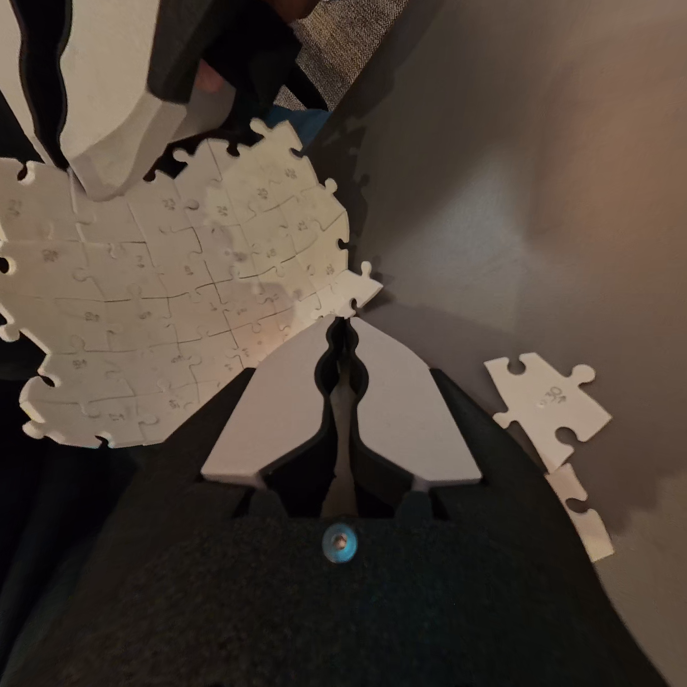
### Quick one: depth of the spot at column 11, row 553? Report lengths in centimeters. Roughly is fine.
Approx. 20 cm.

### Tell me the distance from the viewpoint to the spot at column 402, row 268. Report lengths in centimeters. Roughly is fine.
Approx. 13 cm.

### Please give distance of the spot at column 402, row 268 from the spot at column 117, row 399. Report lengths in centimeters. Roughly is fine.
Approx. 13 cm.

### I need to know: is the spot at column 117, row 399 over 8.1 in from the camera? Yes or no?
No.

